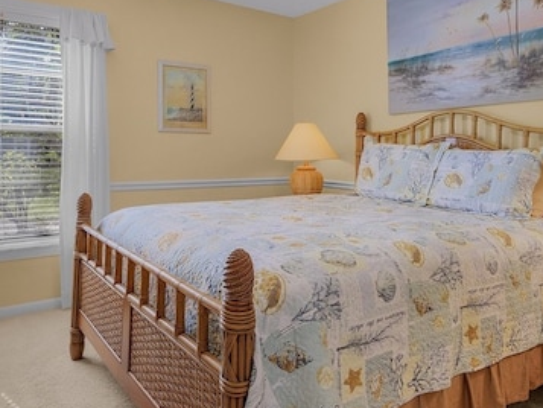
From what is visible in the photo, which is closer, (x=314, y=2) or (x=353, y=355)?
(x=353, y=355)

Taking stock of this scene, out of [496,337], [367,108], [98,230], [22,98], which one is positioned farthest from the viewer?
[367,108]

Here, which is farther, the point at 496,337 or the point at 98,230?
the point at 98,230

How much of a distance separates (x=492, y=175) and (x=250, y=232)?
60.4 inches

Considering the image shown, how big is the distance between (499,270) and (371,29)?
255 centimetres

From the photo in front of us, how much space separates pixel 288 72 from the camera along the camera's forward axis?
472 centimetres

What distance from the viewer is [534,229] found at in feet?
7.73

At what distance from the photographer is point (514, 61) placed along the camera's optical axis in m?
2.94

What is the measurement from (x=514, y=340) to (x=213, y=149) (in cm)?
290

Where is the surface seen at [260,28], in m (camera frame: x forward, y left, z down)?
(4.46, 0.11, -1.78)

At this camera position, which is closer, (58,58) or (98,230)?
(98,230)

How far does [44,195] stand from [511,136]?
11.0ft

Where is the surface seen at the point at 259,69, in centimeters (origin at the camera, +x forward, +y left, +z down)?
(449, 13, -136)

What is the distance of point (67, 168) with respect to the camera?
3.39m

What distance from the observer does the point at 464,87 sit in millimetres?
3233

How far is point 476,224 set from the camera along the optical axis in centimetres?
227

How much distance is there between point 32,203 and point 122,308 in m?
1.74

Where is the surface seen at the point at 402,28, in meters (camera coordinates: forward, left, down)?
(3.57, -1.04, -1.41)

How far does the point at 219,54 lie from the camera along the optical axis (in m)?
4.18

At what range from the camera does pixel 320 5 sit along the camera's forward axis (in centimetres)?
428

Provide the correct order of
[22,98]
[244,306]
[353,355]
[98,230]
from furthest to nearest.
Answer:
[22,98] → [98,230] → [353,355] → [244,306]

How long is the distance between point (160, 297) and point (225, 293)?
0.59 meters

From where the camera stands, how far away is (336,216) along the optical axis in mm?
2517
